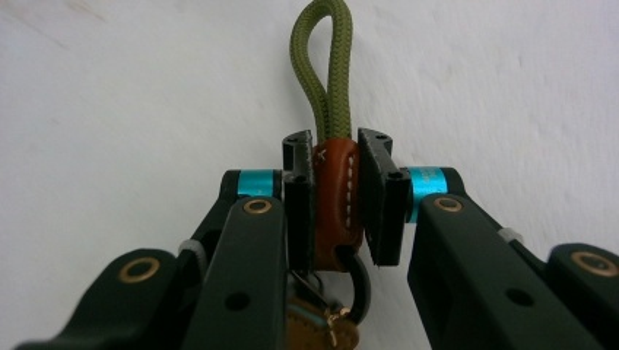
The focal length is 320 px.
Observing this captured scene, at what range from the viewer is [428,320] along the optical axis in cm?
7.4

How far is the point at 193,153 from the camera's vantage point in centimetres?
13.4

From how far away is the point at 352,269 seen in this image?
0.320 ft

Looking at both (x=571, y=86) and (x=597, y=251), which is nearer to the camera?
(x=597, y=251)

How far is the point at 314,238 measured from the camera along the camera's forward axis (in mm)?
92

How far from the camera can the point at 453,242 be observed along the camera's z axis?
63 mm

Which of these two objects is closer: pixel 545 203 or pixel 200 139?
pixel 545 203

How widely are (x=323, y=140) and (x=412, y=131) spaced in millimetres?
43

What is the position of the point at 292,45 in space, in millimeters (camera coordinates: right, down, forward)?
(-6, -49, 122)

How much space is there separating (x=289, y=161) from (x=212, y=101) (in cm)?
6.3

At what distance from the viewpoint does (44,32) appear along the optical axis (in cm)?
17.0

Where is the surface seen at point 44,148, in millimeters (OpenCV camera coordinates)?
(-119, -12, 141)

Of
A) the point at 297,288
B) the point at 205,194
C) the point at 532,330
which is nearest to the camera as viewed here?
the point at 532,330

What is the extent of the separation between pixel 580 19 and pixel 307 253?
0.544 ft

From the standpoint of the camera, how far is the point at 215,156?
5.21 inches

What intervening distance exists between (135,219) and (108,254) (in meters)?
0.015

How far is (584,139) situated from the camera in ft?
0.402

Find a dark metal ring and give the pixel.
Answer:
(359,286)
